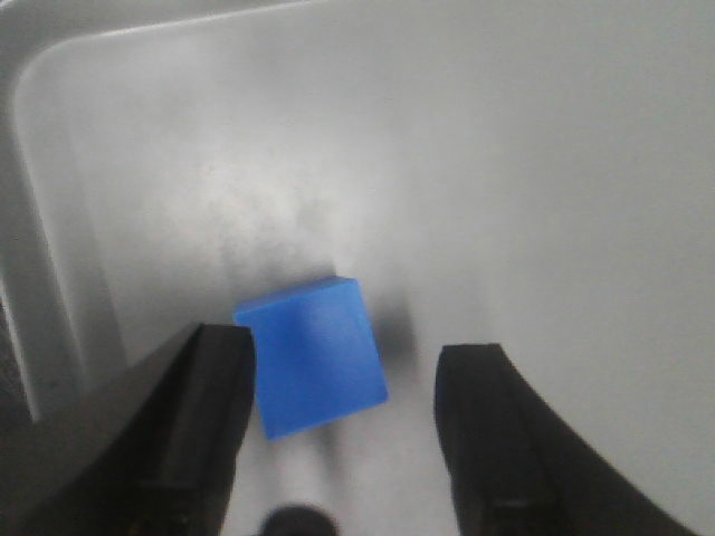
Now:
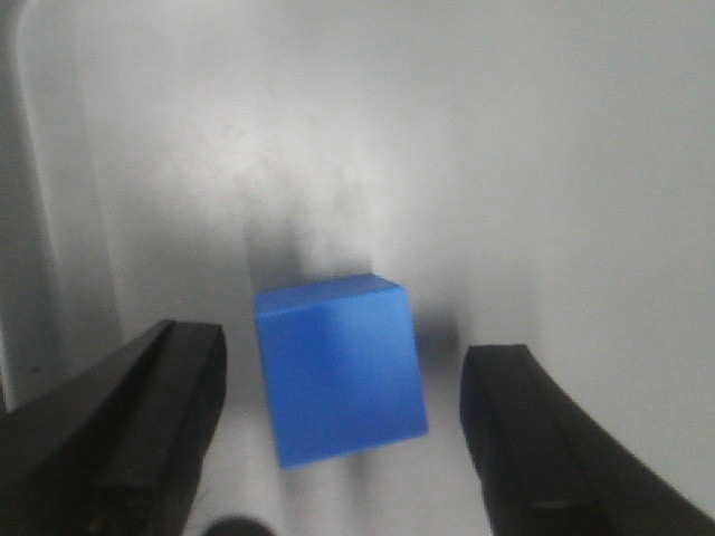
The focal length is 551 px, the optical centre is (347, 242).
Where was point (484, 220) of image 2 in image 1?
[428, 222]
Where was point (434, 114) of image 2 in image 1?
[375, 137]
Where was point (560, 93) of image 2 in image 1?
[482, 109]
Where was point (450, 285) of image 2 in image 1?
[405, 281]
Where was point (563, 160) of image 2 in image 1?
[491, 165]
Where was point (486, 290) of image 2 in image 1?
[437, 283]
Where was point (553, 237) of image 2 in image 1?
[490, 232]
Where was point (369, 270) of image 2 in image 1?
[333, 273]
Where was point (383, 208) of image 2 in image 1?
[340, 220]
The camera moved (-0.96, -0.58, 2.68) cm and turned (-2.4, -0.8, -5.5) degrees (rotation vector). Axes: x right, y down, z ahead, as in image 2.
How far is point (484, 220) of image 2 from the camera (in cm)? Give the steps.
Same point in image 1: (428, 222)
Lens distortion: small
With the camera's turn undone = (428, 222) rotated by (2.4, 0.8, 5.5) degrees = (439, 207)
Shift in x = 439 − 484 = -45 px
Pixels from centre = 439 − 347 = 92 px
Depth = (focal length × move right − pixels from centre × move ahead) ÷ shift = (551 × (-0.96) − 92 × 2.68) ÷ (-45) = (-528.96 − 246.56) ÷ (-45) = -775.52 ÷ (-45) = 17.2 cm
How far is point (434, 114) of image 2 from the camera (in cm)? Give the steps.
Same point in image 1: (375, 137)
Lens distortion: small
With the camera's turn undone = (375, 137) rotated by (2.4, 0.8, 5.5) degrees = (394, 116)
Shift in x = 394 − 434 = -40 px
Pixels from centre = 394 − 347 = 47 px
Depth = (focal length × move right − pixels from centre × move ahead) ÷ shift = (551 × (-0.96) − 47 × 2.68) ÷ (-40) = (-528.96 − 125.96) ÷ (-40) = -654.92 ÷ (-40) = 16.4 cm
